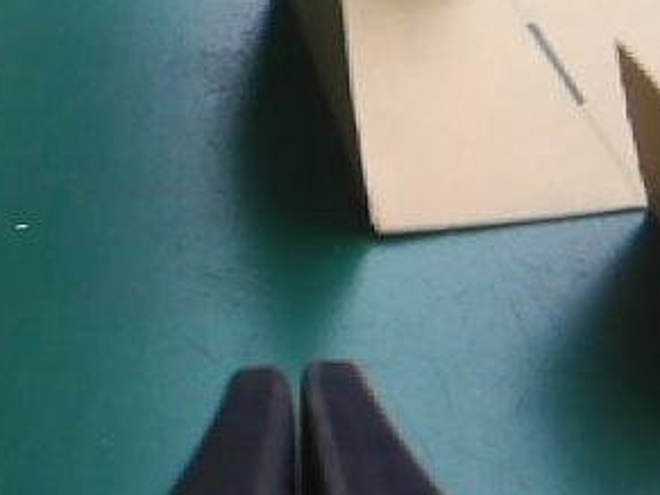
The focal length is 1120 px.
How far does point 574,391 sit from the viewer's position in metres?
0.35

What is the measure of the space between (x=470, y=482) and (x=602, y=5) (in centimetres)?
27.9

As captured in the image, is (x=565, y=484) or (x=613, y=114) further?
(x=613, y=114)

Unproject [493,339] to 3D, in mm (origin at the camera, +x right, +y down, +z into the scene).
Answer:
(52, 29, 368)

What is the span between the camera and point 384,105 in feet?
1.49

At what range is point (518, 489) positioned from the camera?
1.074ft

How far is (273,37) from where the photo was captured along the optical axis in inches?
19.02

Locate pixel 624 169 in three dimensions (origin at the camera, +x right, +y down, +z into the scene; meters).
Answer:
(0.113, -0.030, 0.435)

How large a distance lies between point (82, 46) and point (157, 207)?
0.11 metres

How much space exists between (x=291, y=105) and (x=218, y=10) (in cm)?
7.7

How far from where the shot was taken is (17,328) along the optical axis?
354 millimetres

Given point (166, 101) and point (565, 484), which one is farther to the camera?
point (166, 101)

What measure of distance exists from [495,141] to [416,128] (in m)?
0.03

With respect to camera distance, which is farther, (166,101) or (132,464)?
(166,101)

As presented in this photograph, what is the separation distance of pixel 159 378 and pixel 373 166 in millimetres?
126

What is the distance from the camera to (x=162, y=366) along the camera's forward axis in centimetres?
34.8

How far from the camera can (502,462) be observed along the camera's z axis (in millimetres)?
334

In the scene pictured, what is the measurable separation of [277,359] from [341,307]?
0.102 ft

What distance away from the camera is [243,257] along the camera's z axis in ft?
1.26

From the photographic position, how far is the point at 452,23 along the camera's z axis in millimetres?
501

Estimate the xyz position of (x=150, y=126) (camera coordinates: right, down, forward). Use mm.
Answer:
(-70, -47, 432)
